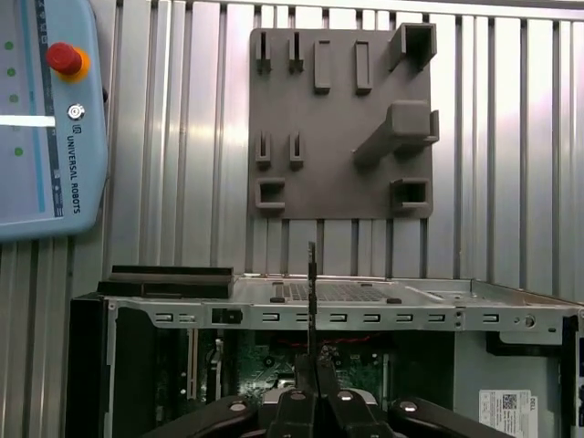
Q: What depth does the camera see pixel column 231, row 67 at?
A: 16.2 in
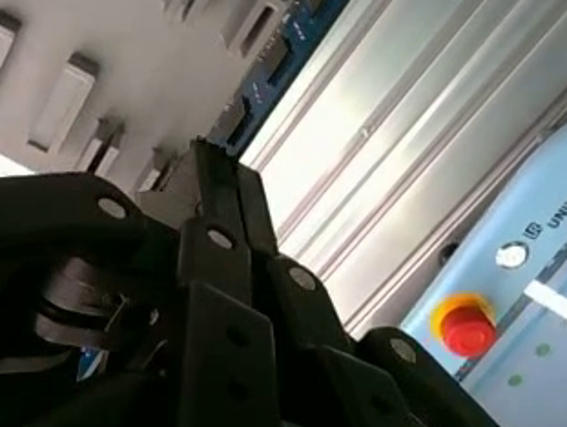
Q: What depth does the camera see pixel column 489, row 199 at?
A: 18.0 in
